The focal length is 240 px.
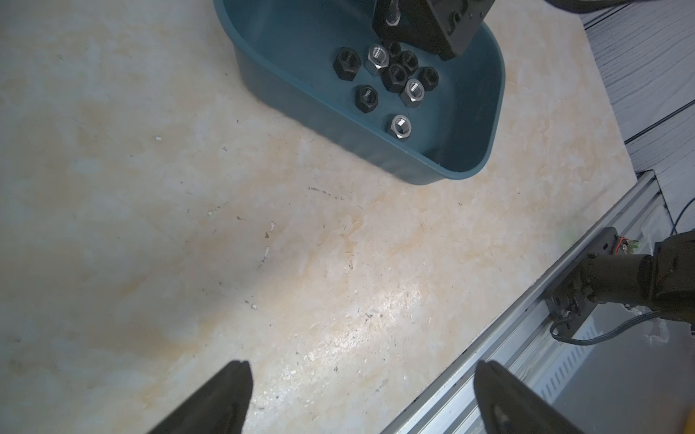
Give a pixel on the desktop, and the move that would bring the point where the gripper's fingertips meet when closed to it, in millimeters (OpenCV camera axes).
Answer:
(225,225), offset (-106, -54, 102)

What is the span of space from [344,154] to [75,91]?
199 mm

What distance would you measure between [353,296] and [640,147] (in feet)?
2.267

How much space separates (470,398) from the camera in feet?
0.894

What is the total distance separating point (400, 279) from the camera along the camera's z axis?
253 mm

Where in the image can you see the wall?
(319, 113)

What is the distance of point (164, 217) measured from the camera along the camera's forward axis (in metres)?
0.183

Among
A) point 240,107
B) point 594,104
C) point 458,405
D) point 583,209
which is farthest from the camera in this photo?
point 594,104

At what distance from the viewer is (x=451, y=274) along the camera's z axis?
0.914 feet

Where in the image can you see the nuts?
(395,75)

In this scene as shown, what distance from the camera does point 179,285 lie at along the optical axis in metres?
0.183

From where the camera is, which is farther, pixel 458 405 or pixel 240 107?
pixel 458 405

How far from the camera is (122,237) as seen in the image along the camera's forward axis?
6.80 inches

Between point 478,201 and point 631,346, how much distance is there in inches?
15.45

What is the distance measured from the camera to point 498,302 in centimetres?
30.3

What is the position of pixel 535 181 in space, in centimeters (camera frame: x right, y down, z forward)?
(25.9, -6.7, 35.1)

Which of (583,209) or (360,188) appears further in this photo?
(583,209)

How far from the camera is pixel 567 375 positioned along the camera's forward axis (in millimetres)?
338

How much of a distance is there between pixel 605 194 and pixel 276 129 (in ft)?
1.790

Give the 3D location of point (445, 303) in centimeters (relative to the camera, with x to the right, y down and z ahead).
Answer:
(9.9, 7.7, 27.2)
